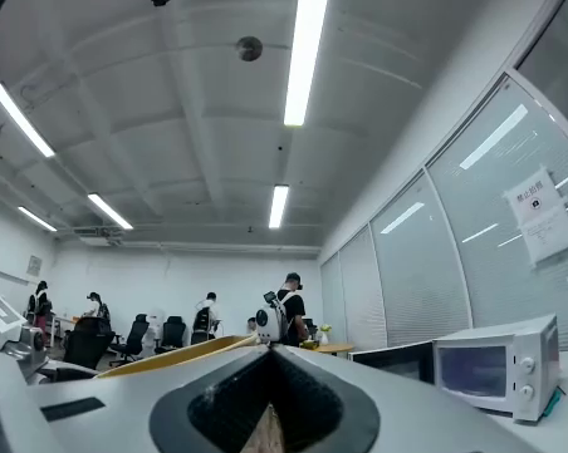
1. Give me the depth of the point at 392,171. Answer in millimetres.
2001 millimetres
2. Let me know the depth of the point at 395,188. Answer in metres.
1.948 metres
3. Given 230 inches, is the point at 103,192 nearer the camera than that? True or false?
true
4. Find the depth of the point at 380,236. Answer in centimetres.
217.4 centimetres
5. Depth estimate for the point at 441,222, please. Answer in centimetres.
132.6 centimetres
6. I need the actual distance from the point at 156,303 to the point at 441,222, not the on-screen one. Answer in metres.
4.864 metres
